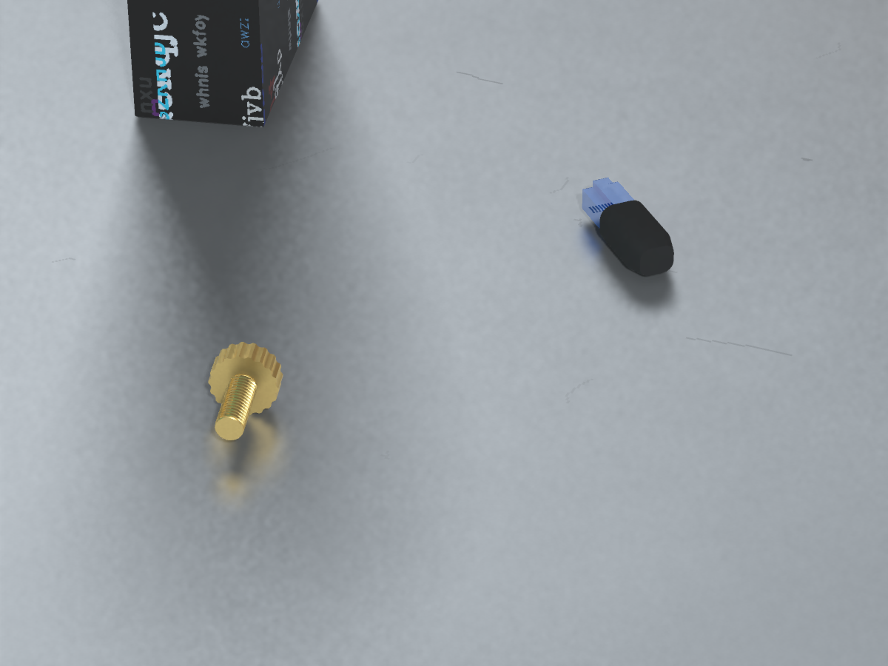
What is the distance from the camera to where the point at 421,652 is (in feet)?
2.670

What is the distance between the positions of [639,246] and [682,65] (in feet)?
0.419

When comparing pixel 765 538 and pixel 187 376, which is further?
pixel 187 376

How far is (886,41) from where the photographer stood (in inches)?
42.21

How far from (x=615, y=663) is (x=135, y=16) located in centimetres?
30.3

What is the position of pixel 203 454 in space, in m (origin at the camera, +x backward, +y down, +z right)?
(-0.884, 0.033, -0.064)

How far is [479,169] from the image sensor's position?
1.006 m

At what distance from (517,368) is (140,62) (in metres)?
0.181

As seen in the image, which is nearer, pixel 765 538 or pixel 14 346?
pixel 765 538

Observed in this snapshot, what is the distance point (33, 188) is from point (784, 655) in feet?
1.001

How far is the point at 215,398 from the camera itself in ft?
2.943

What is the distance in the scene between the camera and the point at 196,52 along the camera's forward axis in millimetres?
1017

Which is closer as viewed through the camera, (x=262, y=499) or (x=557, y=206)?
(x=262, y=499)

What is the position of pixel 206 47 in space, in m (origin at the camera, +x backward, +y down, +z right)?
(-1.015, -0.088, -0.073)

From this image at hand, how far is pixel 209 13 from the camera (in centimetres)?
100.8

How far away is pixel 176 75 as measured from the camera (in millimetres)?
1022

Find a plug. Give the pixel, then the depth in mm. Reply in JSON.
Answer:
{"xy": [628, 228], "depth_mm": 955}

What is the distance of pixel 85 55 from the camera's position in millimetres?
1067
